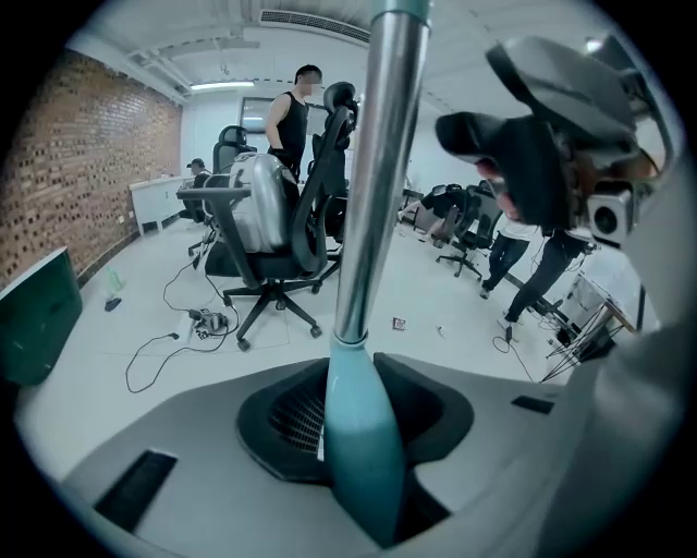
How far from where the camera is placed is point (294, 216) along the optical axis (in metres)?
0.54

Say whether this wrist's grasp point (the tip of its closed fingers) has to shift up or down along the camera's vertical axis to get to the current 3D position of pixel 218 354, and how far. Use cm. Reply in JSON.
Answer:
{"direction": "down", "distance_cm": 34.1}

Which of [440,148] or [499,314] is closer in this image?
[499,314]

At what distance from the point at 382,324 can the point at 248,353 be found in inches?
31.30

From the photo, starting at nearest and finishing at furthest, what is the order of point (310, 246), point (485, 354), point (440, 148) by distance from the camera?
point (310, 246) → point (485, 354) → point (440, 148)

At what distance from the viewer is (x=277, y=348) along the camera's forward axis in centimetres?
76.5

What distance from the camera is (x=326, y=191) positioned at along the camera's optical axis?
1.04 m

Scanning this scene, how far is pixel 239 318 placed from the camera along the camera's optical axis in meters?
0.85

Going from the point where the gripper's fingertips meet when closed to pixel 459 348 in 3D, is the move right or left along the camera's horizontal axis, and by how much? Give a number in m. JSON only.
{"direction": "right", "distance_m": 0.719}

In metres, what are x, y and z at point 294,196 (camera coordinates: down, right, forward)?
(-0.338, -0.238, 0.642)

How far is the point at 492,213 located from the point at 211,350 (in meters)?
2.67

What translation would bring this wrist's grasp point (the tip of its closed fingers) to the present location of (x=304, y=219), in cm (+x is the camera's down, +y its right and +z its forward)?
(-25.7, -17.4, 45.4)

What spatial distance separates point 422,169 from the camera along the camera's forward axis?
11.183 ft

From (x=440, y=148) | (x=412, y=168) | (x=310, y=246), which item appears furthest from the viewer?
(x=412, y=168)

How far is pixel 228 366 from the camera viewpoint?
615 mm

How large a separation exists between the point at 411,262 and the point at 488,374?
1.45 metres

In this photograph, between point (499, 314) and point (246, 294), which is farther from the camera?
point (499, 314)

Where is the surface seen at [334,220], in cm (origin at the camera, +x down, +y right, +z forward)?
(-36.6, -10.3, 105.4)

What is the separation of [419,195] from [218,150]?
12.500 feet

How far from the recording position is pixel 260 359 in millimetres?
695

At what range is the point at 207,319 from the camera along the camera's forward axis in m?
0.67

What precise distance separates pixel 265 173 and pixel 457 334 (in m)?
1.47

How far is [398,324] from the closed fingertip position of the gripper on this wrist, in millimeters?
1022

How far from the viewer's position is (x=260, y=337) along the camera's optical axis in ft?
2.61

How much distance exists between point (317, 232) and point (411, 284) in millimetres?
1110

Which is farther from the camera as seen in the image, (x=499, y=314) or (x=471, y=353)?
(x=499, y=314)

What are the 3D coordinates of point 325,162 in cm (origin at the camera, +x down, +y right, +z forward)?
(-34.7, -7.8, 44.4)
